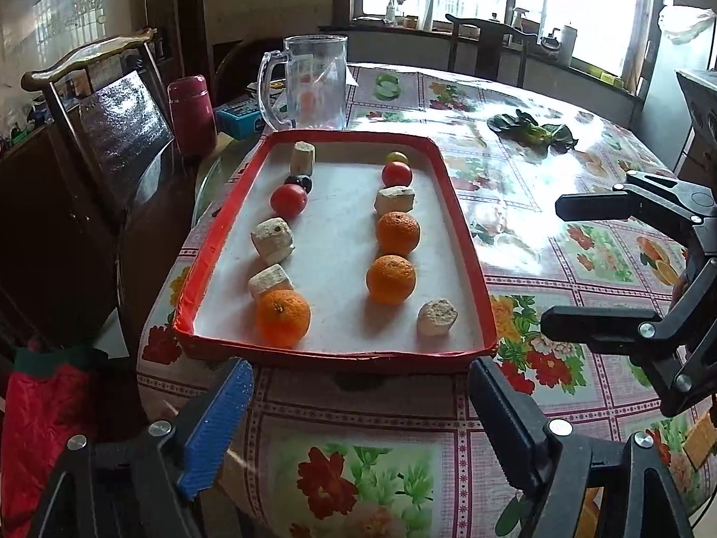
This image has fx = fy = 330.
For the red tomato at pixel (289,199) to reach the location of the red-rimmed white tray at pixel (353,333), what distances along the camera's left/right, up/down and forward/back are needed?

Right: 5.9 cm, down: 10.7 cm and back: 6.8 cm.

Is the red tomato at pixel (289,199) too wide to fit between the fingers when they open to 2 cm? Reply YES or NO.

YES.

